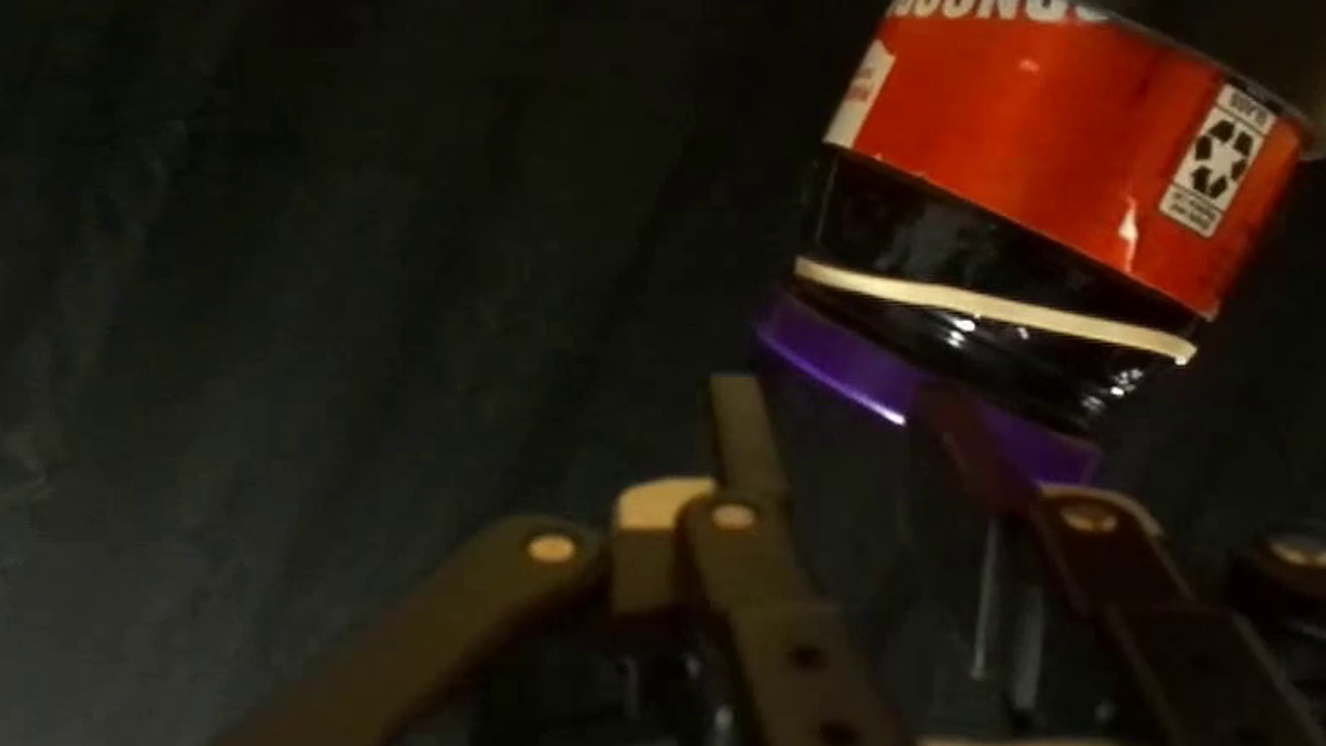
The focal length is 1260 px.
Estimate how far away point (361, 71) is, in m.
0.698
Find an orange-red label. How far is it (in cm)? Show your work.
Position in the image: (1016, 98)
Edge pixels: (876, 36), (1267, 217)
Size in the image = sqrt((1267 - 876)**2 + (217 - 36)**2) = 431 px
True size ~ 6.7 cm
Distance = focal length * true size / size in the image = 1260 * 6.7 / 431 = 19.6 cm
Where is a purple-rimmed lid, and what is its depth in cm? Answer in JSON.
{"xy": [863, 373], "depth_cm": 19.9}
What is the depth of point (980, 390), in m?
0.194
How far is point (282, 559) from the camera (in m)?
0.755
